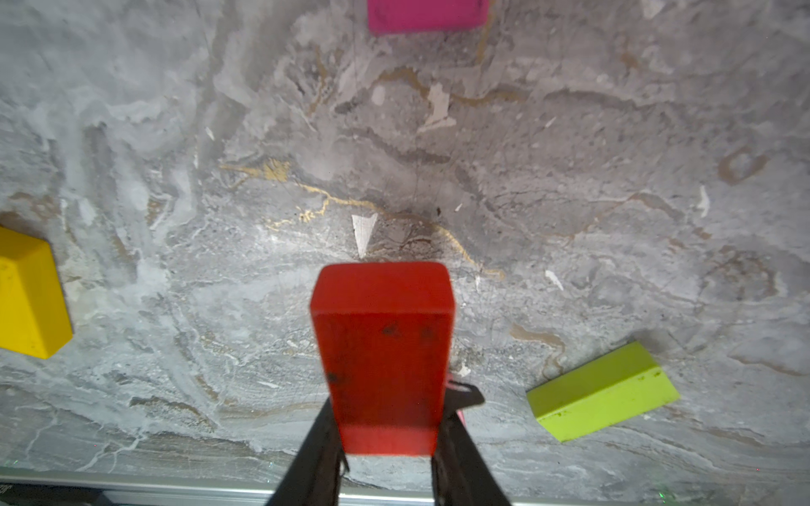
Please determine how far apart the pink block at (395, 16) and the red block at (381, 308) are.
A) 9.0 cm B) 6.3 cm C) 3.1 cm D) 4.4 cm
B
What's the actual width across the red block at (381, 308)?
2.7 cm
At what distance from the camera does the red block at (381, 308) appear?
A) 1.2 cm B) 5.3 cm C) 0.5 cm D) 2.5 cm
B
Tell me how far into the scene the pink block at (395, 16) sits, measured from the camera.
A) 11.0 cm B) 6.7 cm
B
